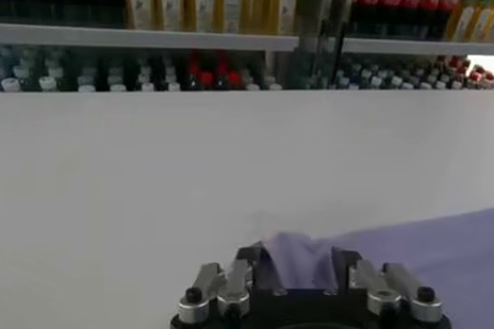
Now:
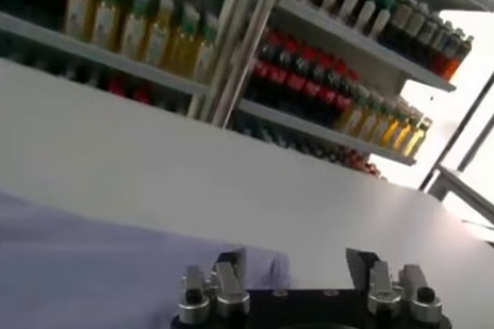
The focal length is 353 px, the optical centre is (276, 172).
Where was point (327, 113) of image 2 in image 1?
[432, 23]
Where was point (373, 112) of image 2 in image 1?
[486, 3]
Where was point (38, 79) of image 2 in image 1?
[200, 110]
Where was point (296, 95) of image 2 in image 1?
[395, 12]
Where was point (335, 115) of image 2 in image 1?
[442, 22]
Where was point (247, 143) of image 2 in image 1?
[438, 104]
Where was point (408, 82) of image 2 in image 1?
out of view
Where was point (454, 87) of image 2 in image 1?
out of view
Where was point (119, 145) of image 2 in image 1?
[355, 175]
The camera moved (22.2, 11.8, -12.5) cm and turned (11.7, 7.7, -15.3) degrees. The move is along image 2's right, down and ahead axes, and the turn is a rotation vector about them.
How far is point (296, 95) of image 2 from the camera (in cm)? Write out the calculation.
Same point in image 1: (395, 12)
Lens distortion: small
Without the rotation = (395, 12) rotated by (-11.7, -7.7, 15.3) degrees = (364, 123)
Parallax in x = 364 - 296 = 68 px
Pixels from centre = 364 - 276 = 88 px
Depth = (focal length * move right - pixels from centre * move ahead) / parallax = (353 * 22.2 - 88 * (-12.5)) / 68 = (7836.6 - (-1100)) / 68 = 8936.6 / 68 = 131.4 cm
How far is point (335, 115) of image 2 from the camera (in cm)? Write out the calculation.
Same point in image 1: (442, 22)
Lens distortion: small
Without the rotation = (442, 22) rotated by (-11.7, -7.7, 15.3) degrees = (402, 143)
Parallax in x = 402 - 335 = 67 px
Pixels from centre = 402 - 276 = 126 px
Depth = (focal length * move right - pixels from centre * move ahead) / parallax = (353 * 22.2 - 126 * (-12.5)) / 67 = (7836.6 - (-1575)) / 67 = 9411.6 / 67 = 140.5 cm
